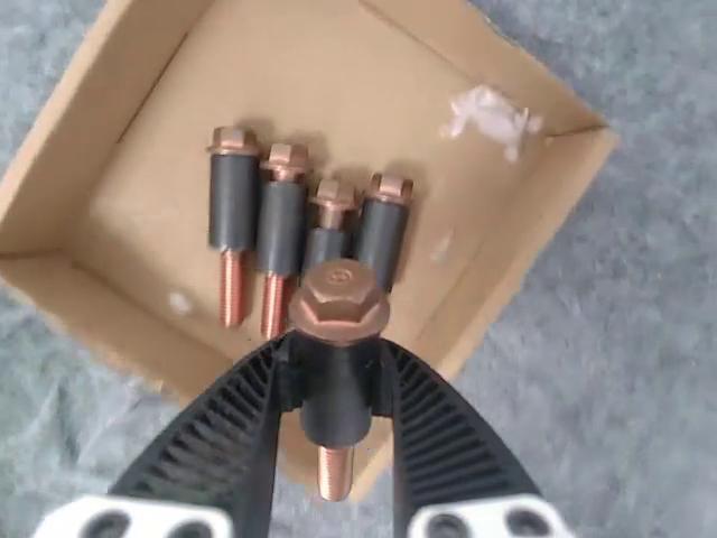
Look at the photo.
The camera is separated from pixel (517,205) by 7.8 in.
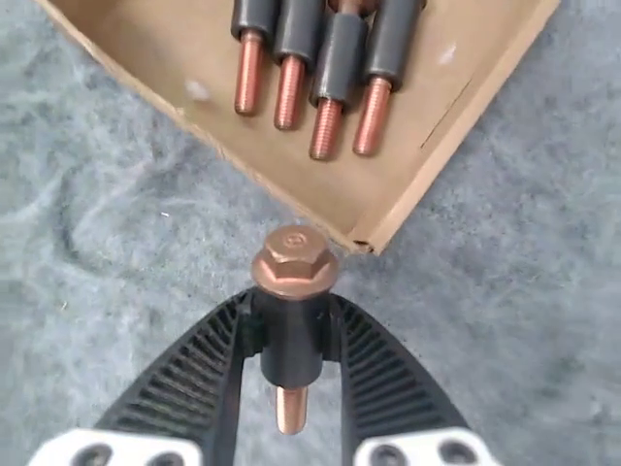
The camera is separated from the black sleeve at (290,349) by 4.6 in.
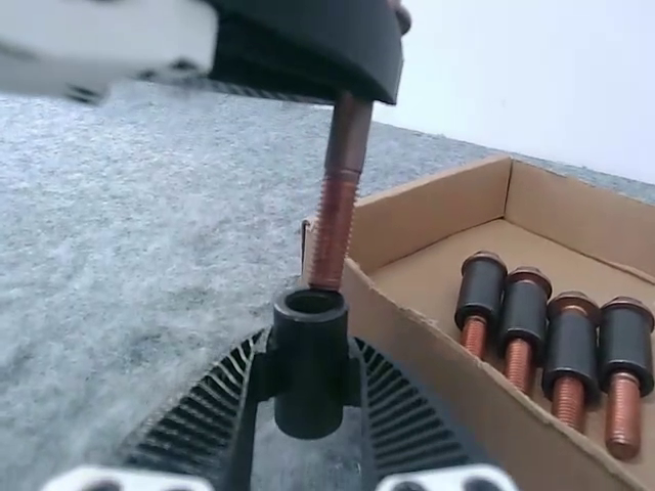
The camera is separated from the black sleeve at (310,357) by 4.3 in.
